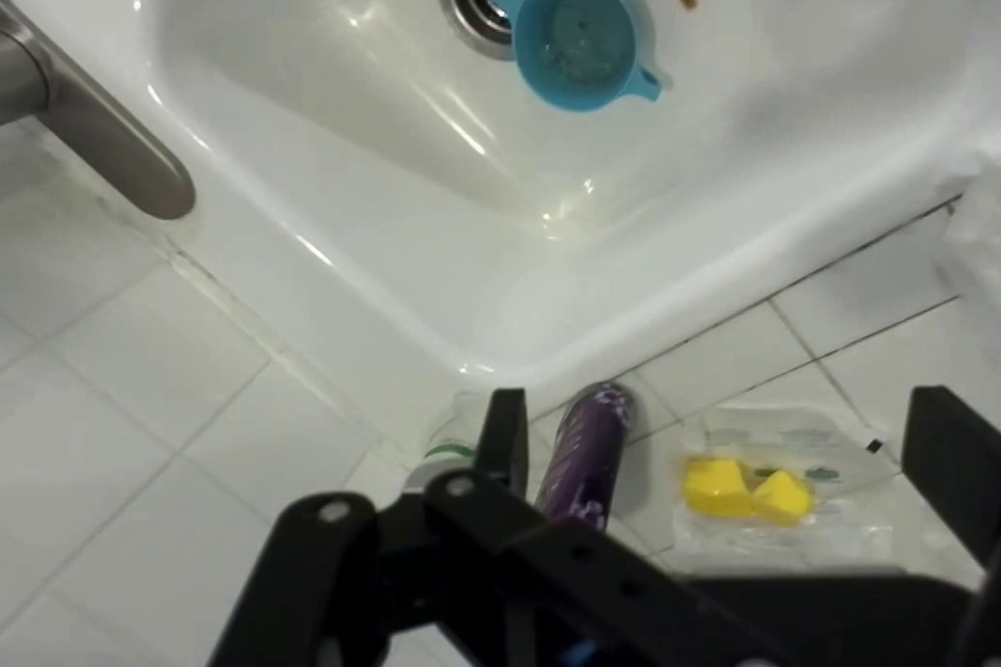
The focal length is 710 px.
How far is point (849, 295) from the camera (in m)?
0.416
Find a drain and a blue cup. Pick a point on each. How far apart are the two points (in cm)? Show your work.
Drain: at (478, 22), depth ≈ 56.4 cm
Blue cup: at (577, 34), depth ≈ 53.7 cm
Offset in the image plane ≈ 8.1 cm
Depth offset = 56.4 - 53.7 = 2.7 cm
Distance = √(offset in the image plane² + depth offset²) = √(8.1² + 2.7²) = 8.5 cm
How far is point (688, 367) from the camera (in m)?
0.479
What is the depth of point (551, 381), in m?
0.517
